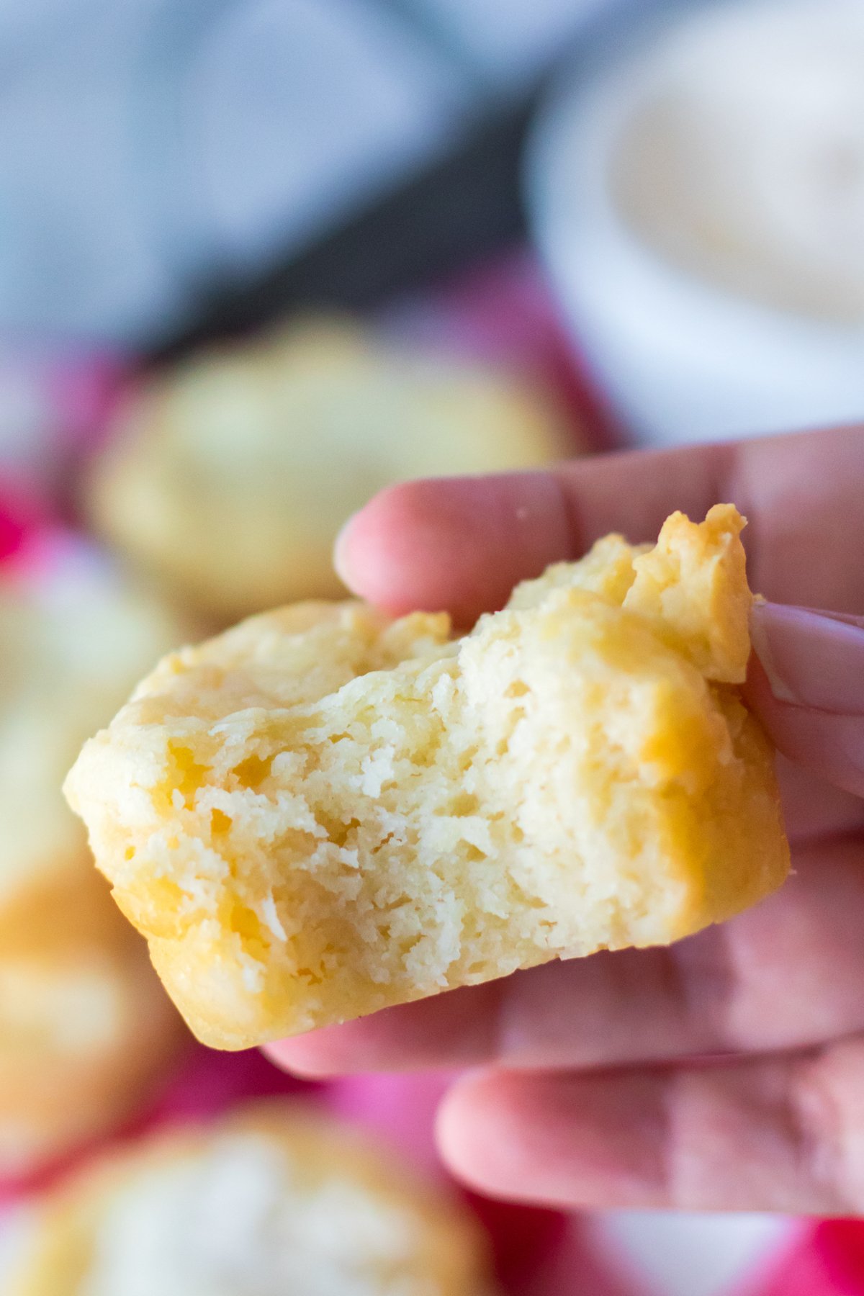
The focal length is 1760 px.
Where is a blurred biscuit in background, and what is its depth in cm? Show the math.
Position in the image: (296, 453)
Edges: (90, 516), (536, 388)
Size in pixels = sqrt((536 - 90)**2 + (516 - 388)**2) = 464 px
True size ~ 7.6 cm
Depth = focal length * true size / size in pixels = 1760 * 7.6 / 464 = 28.8 cm
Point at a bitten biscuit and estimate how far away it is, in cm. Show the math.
Position in the image: (439, 790)
Edges: (113, 879), (745, 708)
Size in pixels = sqrt((745 - 113)**2 + (879 - 708)**2) = 655 px
True size ~ 5.4 cm
Depth = focal length * true size / size in pixels = 1760 * 5.4 / 655 = 14.5 cm
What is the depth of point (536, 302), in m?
0.335
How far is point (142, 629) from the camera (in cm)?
26.2
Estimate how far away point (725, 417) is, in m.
0.265
